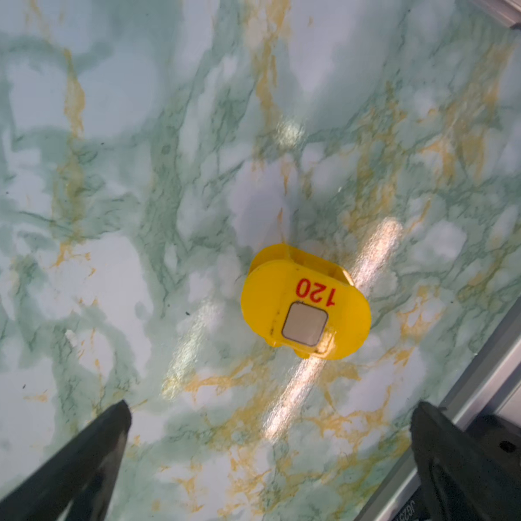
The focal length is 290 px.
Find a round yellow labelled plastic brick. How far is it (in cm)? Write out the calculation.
Position in the image: (303, 305)
Opposite edges: (244, 282), (369, 329)
Span in pixels = sqrt((369 - 244)^2 + (329 - 282)^2) = 134 px
True span: about 6.2 cm
Distance = focal length * true span / span in pixels = 290 * 6.2 / 134 = 13.4 cm
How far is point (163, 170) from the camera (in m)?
0.154
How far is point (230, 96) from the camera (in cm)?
14.4
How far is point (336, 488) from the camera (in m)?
0.202
